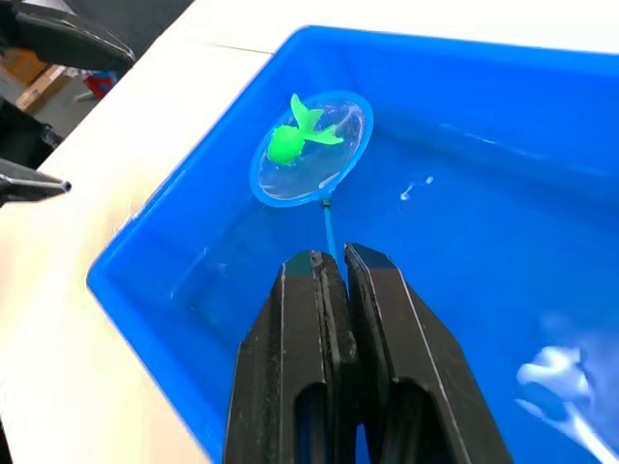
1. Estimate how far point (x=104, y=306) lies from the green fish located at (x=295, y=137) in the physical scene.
13.5 cm
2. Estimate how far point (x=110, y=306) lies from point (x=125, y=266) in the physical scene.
3.3 cm
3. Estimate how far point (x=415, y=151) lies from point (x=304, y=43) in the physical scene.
9.5 cm
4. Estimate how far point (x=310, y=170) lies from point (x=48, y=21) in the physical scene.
16.6 cm
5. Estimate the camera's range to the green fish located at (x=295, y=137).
20.2 cm
